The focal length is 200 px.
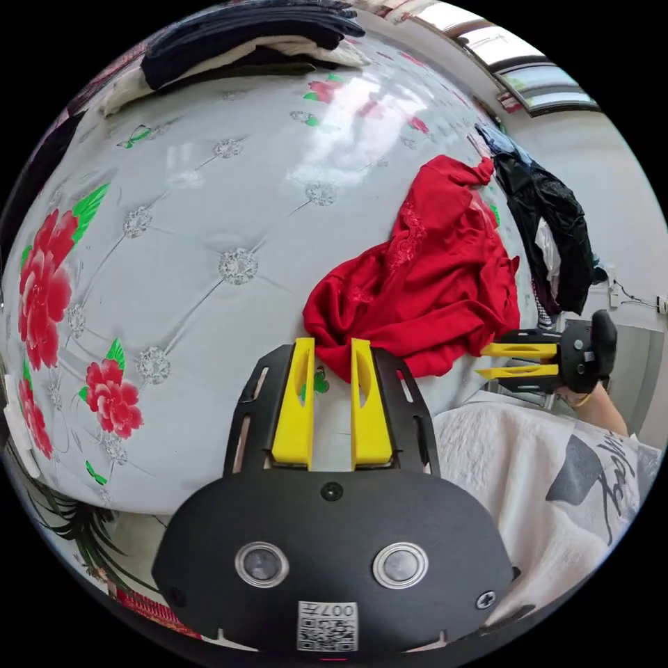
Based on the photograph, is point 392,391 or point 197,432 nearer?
point 392,391

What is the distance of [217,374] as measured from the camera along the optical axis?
0.160 m

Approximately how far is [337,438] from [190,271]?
0.230 meters

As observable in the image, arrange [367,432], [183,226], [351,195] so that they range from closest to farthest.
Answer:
[367,432]
[183,226]
[351,195]

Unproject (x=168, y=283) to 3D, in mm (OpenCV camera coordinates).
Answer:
(-154, -51, 136)

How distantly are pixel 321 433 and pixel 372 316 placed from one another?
0.137 metres

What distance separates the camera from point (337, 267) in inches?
7.61

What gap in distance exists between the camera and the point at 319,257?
0.192 m

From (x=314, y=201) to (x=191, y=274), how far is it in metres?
0.149

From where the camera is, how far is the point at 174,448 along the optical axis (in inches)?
5.48

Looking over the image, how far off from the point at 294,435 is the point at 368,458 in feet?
0.092

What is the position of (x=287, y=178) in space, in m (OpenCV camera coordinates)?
(-0.053, -0.177, 0.169)

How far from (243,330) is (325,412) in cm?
11.8

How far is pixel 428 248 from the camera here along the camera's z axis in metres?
0.238

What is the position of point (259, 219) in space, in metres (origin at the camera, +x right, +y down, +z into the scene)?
(-0.075, -0.119, 0.165)

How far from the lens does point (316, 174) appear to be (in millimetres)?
181

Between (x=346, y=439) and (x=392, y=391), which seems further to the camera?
(x=346, y=439)

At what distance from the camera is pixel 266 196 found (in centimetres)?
16.4

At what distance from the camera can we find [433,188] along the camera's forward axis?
232mm

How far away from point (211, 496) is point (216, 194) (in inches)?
9.24

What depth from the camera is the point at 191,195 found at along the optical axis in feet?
0.433

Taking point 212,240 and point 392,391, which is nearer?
point 392,391

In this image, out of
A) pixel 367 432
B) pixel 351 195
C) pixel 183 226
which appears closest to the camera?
pixel 367 432
